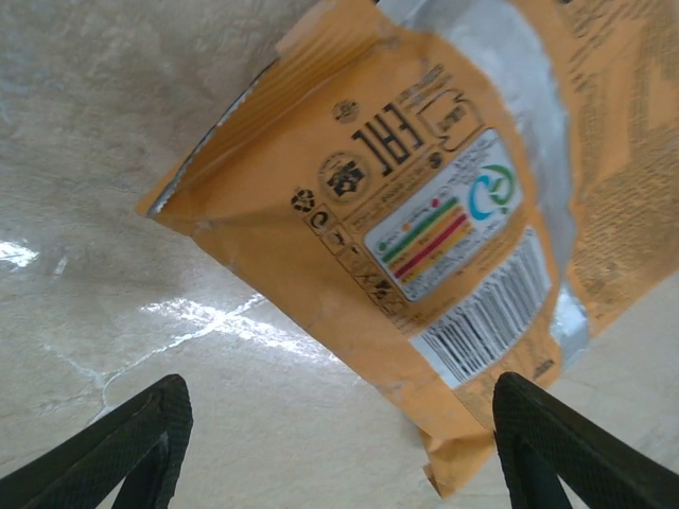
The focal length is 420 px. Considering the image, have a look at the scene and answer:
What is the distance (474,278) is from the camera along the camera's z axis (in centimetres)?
10.4

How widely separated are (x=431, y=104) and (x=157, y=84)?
66 mm

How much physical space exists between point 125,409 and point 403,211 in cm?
6.8

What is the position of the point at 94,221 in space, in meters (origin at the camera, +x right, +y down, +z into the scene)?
(-0.062, -0.008, 0.106)

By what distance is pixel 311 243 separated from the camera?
90 mm

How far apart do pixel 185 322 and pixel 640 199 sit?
16.0cm

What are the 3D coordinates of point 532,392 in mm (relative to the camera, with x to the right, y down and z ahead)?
(39, 28, 81)

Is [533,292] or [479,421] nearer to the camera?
[533,292]

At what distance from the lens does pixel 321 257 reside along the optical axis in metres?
0.092

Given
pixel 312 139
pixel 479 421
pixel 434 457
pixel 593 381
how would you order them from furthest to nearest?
pixel 593 381 → pixel 434 457 → pixel 479 421 → pixel 312 139

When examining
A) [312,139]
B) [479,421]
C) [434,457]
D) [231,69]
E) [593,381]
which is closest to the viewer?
[312,139]

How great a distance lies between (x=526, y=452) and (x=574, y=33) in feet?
0.312

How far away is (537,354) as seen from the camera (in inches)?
5.42

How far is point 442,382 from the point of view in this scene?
0.120m

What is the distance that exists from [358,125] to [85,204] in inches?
2.84

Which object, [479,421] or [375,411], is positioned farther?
[375,411]

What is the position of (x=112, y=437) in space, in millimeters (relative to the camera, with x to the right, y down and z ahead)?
(-37, 31, 68)

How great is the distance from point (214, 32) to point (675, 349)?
0.282 meters

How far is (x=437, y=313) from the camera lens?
0.344 ft

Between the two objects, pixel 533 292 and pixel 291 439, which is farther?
pixel 291 439

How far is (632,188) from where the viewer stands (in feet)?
0.466

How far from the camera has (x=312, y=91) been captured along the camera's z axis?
87 mm

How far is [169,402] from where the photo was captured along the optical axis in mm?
87
